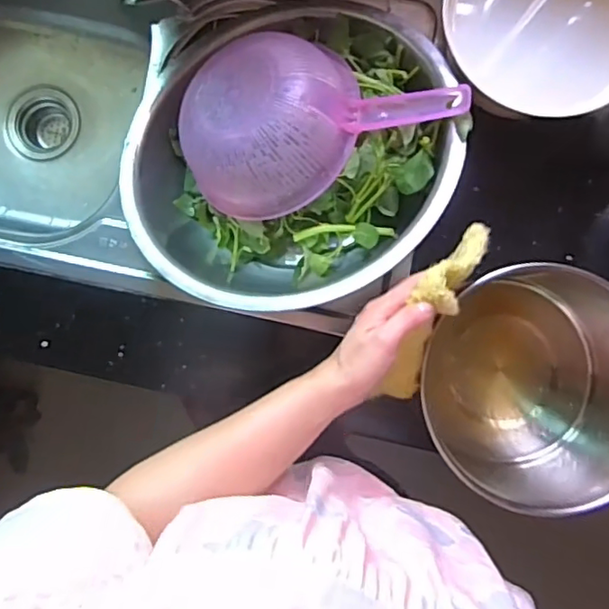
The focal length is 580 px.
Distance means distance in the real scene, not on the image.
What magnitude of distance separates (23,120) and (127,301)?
1.381 feet

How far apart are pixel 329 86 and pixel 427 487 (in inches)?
30.44

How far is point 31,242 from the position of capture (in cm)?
66.4

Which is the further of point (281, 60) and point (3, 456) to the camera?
point (3, 456)

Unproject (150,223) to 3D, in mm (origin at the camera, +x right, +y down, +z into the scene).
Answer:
(-168, -90, 624)

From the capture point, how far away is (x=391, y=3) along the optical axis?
0.65 meters

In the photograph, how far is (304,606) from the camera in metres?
0.33

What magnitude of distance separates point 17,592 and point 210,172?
41.5 cm

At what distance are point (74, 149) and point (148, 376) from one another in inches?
16.27

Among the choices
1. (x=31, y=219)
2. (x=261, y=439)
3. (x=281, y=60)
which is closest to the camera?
(x=261, y=439)

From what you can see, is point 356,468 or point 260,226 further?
point 260,226

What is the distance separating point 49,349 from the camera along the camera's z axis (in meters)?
0.66

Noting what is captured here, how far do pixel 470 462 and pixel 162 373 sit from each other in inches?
13.74

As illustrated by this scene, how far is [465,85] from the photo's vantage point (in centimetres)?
53.2

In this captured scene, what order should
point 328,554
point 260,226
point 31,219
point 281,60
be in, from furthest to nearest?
point 31,219, point 260,226, point 281,60, point 328,554

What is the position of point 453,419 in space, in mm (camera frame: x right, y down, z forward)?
(160, 121, 664)

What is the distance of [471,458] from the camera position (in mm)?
657

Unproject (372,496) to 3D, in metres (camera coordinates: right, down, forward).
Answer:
(0.059, 0.169, 0.552)

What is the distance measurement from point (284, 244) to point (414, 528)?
0.31 m

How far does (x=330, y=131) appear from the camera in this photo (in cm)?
57.0

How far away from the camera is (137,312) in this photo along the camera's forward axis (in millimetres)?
648

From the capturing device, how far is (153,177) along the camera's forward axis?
2.148 ft

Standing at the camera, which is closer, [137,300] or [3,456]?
[137,300]
